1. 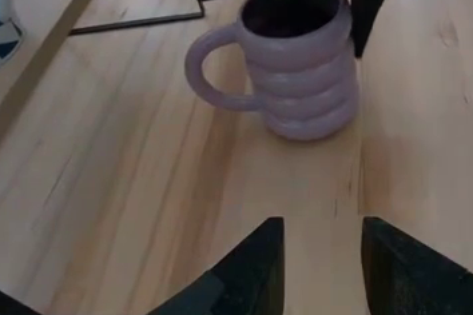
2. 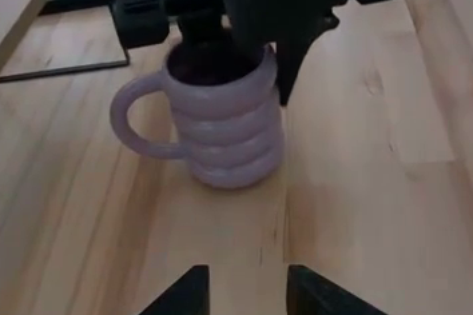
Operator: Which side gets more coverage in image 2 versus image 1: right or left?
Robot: right
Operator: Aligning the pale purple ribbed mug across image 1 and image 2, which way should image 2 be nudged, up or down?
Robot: up
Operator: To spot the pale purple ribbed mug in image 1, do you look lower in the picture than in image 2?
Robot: no
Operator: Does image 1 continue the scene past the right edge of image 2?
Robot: no
